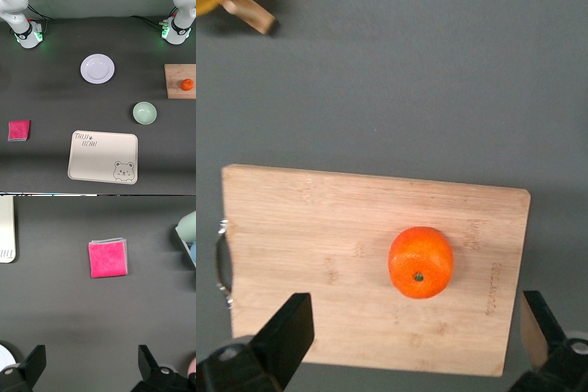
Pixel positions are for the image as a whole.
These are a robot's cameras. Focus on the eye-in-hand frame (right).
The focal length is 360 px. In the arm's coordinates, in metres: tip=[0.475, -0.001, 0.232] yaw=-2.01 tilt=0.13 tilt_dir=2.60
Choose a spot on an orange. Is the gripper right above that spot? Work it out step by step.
Orange: pixel (421, 262)
Going straight down, the gripper lands at: (433, 193)
Offset right in the picture: about -0.013 m
Offset up in the picture: about -0.056 m
Picture right, in the arm's axes = (cos(yaw), sin(yaw)) = (cos(-2.01), sin(-2.01)) = (-0.425, -0.905)
Picture up, in the arm's axes = (-sin(yaw), cos(yaw)) = (0.905, -0.425)
Move = offset right * picture right + offset up * picture up = -0.013 * (-0.425, -0.905) + (-0.056) * (0.905, -0.425) = (-0.045, 0.036) m
Target = tip + move = (0.475, -0.001) + (-0.045, 0.036) = (0.430, 0.035) m
Length of the move = sqrt((-0.045)^2 + 0.036^2) = 0.058 m
Lined up (within 0.02 m)? 0.058 >= 0.02, so no
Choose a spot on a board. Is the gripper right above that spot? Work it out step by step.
Board: pixel (310, 241)
Going straight down, the gripper lands at: (433, 193)
Offset right in the picture: about -0.140 m
Offset up in the picture: about -0.054 m
Picture right, in the arm's axes = (cos(yaw), sin(yaw)) = (cos(-2.01), sin(-2.01)) = (-0.425, -0.905)
Picture up, in the arm's axes = (-sin(yaw), cos(yaw)) = (0.905, -0.425)
Move = offset right * picture right + offset up * picture up = -0.140 * (-0.425, -0.905) + (-0.054) * (0.905, -0.425) = (0.011, 0.150) m
Target = tip + move = (0.475, -0.001) + (0.011, 0.150) = (0.486, 0.149) m
Length of the move = sqrt(0.011^2 + 0.150^2) = 0.150 m
Lined up (within 0.02 m)? 0.150 >= 0.02, so no
